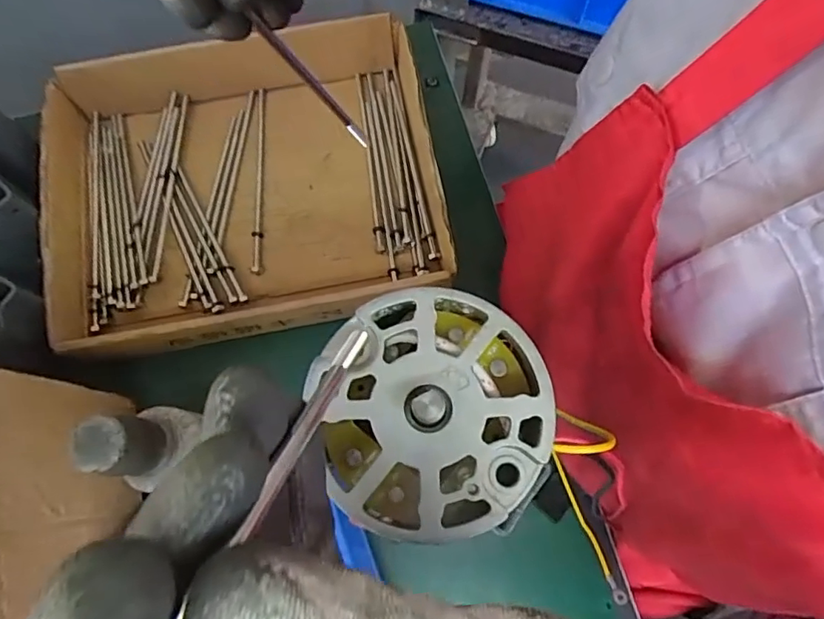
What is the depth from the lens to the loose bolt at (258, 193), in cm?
47.2
